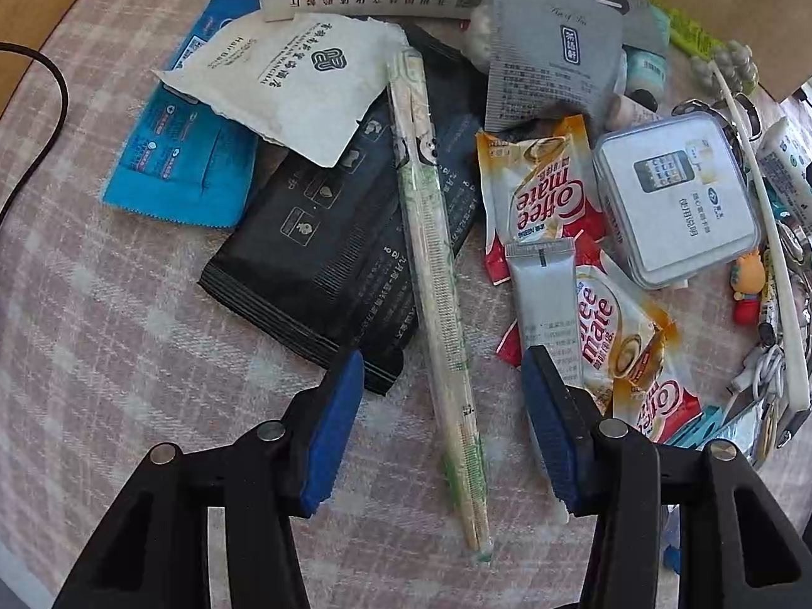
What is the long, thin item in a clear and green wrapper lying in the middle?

A pair of wrapped chopsticks

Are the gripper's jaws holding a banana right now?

No, there is no banana in the jaws.

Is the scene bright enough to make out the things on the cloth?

Yes, the lighting is good enough to see the items clearly.

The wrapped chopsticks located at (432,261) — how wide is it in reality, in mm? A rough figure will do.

That'd be about 14 millimeters.

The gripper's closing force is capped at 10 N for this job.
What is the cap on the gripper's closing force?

10 N

